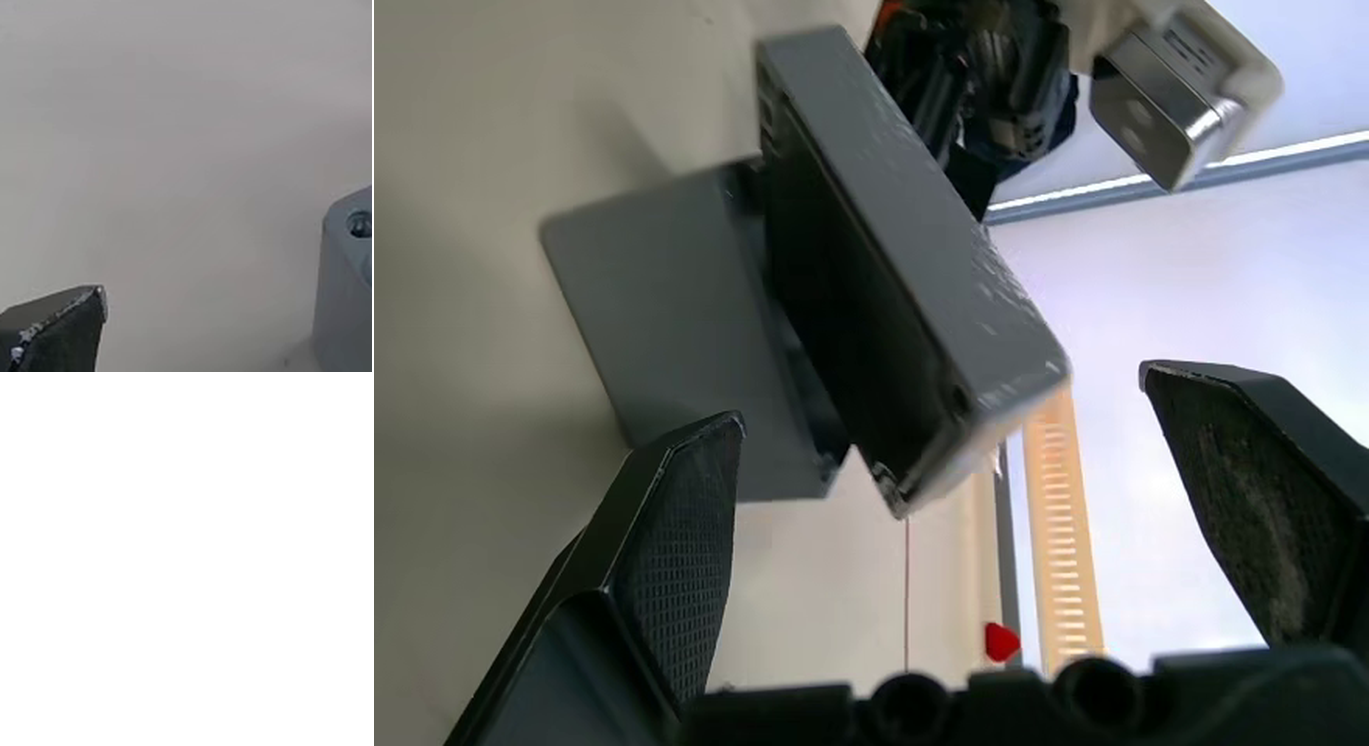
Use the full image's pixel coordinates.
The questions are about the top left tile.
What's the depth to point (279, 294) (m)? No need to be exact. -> 0.14
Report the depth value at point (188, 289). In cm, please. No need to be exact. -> 14
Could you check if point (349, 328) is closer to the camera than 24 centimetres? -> Yes.
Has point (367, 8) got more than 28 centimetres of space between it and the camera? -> No.
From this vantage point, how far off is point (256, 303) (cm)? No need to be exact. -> 14
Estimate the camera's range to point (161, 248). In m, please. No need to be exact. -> 0.15
